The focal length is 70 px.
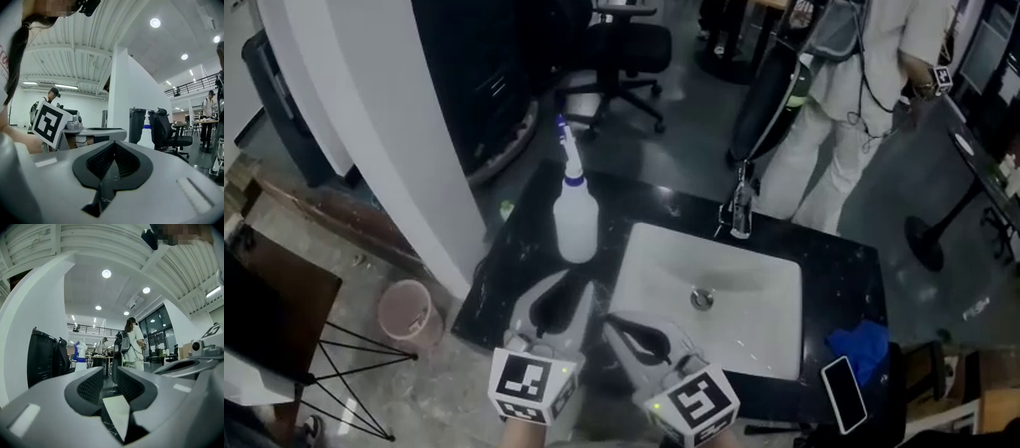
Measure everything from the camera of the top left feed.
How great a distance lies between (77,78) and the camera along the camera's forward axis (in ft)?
8.32

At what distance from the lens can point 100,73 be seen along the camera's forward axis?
7.313 feet

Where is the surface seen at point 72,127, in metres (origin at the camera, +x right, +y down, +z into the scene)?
(-0.084, 0.033, 0.129)

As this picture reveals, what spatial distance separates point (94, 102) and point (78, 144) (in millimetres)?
4157

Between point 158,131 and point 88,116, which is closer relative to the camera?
point 158,131

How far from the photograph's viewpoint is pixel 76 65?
5.946 ft

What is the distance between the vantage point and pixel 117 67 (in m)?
0.84

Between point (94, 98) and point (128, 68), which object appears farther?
point (94, 98)

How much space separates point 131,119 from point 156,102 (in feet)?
5.67

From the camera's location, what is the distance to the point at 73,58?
148.1 centimetres

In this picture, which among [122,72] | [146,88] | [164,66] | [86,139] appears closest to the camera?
[86,139]

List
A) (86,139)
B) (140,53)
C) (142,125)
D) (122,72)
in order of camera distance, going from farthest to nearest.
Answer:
1. (140,53)
2. (142,125)
3. (122,72)
4. (86,139)

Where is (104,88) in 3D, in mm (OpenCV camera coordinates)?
(-389, -1164, 3178)

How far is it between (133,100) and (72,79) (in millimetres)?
2649

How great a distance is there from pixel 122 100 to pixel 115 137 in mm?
704

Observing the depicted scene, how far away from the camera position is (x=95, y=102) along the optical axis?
13.506 feet

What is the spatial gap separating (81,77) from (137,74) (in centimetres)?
226.3

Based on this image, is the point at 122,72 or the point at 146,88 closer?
the point at 122,72

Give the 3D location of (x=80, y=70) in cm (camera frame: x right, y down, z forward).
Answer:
(-116.7, -149.9, 204.5)

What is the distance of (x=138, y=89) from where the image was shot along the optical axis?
5.867ft

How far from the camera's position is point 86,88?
3455mm

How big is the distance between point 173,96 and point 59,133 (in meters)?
6.38

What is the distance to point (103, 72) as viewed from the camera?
1957mm
